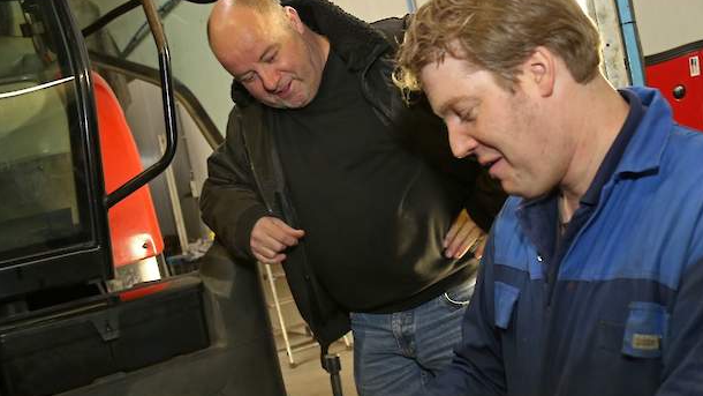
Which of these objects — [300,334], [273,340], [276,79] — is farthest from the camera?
[300,334]

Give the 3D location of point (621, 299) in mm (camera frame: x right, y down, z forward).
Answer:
(399, 150, 1216)

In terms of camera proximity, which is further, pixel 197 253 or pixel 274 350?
pixel 197 253

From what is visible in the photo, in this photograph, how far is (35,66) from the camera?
8.89ft

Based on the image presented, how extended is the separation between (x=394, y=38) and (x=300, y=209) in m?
0.58

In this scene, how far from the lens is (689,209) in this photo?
1146 mm

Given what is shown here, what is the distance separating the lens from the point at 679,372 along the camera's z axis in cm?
109

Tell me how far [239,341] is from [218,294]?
165mm

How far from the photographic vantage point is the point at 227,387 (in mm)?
2664

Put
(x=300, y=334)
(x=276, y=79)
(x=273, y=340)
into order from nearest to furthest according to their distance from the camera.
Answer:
(x=276, y=79) < (x=273, y=340) < (x=300, y=334)

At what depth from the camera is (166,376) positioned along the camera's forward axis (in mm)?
2575

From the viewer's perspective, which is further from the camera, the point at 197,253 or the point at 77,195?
the point at 197,253

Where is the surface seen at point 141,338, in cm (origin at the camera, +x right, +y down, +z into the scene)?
(-65, 44, 256)

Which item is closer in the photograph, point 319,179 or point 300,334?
point 319,179

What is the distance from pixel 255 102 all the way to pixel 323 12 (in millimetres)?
342

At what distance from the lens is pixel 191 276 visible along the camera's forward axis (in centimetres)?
276

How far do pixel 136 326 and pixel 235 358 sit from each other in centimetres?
34

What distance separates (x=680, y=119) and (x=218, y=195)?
174cm

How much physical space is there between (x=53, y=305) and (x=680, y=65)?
7.81 feet

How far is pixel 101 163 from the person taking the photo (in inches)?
107

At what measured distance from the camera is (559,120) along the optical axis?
1312 mm

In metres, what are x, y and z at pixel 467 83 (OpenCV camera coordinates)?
(0.19, -0.18, 1.34)

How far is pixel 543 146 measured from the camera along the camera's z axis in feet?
4.35
